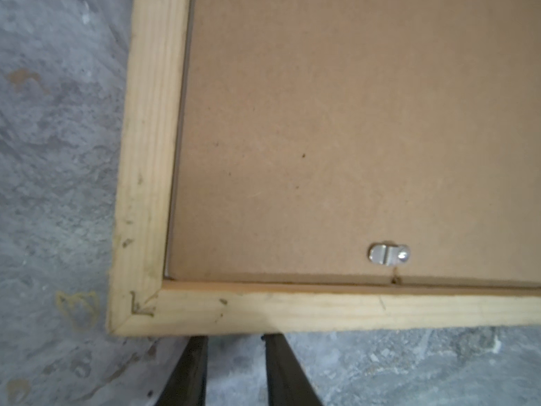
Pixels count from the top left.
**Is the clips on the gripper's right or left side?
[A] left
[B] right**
B

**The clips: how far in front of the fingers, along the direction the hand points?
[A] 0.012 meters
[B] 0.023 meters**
B

